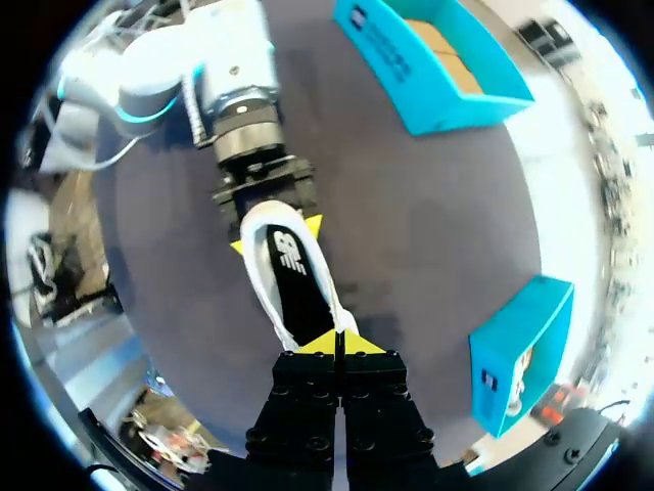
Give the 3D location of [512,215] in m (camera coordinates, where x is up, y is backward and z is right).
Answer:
(0.084, -0.378, 0.395)

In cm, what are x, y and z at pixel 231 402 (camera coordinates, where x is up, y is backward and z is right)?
(-29.6, -30.4, -21.5)

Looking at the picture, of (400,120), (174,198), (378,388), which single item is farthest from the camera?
(400,120)

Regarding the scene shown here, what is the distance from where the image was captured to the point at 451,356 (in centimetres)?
37.4

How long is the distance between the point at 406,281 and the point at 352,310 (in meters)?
0.100

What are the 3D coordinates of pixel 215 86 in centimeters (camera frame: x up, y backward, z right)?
(17.7, -14.9, -13.6)

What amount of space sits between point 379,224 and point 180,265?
32.6 centimetres

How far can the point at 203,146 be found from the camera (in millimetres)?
199

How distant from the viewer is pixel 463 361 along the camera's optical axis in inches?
15.11

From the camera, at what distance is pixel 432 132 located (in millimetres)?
327

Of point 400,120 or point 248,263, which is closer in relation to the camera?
point 248,263

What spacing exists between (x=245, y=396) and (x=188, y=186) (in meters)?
0.381

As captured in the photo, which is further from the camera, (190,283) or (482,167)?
(482,167)

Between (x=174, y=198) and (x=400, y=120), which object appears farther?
(x=400, y=120)

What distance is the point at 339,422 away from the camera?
34.3 cm

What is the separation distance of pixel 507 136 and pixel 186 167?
695mm

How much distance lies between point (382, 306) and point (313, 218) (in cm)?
18.1

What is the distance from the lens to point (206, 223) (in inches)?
10.92

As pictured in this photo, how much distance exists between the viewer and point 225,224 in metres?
0.283

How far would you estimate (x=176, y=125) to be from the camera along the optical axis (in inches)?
9.66

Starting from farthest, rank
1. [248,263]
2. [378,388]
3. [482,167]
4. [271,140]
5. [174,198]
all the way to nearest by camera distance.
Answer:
[482,167] > [174,198] > [248,263] > [271,140] > [378,388]

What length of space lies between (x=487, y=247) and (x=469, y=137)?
23.0 cm

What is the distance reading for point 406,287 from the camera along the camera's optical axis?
0.340 meters
